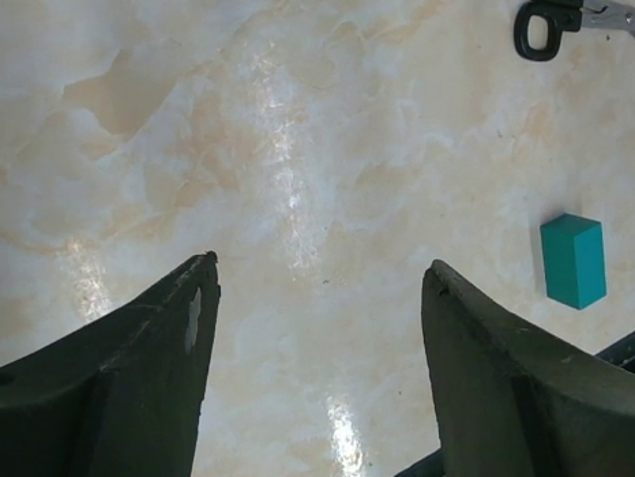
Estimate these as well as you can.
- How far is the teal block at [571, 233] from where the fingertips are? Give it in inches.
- Approx. 9.6 inches.
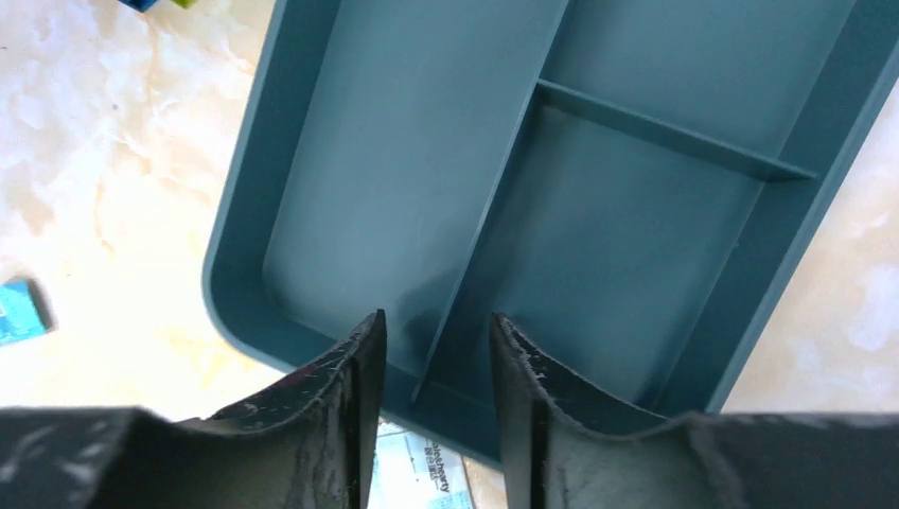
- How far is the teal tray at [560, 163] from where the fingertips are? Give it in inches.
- Approx. 2.5 inches.
